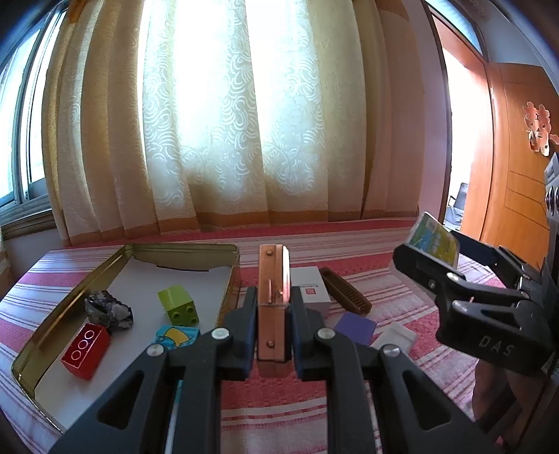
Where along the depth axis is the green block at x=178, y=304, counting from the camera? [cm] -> 19.5 cm
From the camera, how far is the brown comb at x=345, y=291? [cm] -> 25.3 cm
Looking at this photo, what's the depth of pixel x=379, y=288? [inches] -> 10.9 in
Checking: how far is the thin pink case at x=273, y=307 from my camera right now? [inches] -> 3.9 in
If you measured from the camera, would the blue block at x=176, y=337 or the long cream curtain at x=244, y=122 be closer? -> The blue block
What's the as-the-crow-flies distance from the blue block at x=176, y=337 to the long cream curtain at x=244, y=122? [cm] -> 38.1 cm
